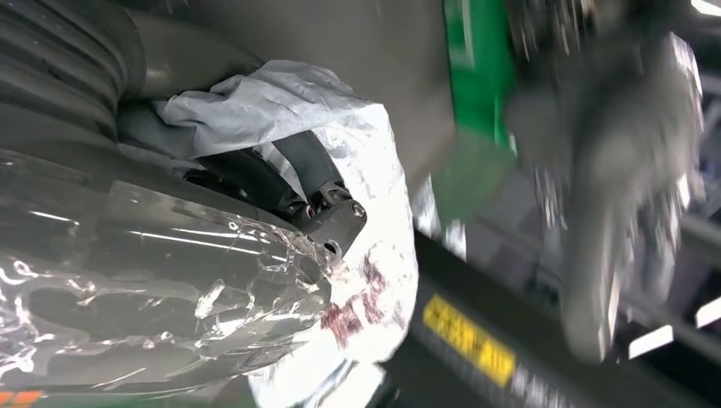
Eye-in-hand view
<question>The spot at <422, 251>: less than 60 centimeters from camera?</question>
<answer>yes</answer>
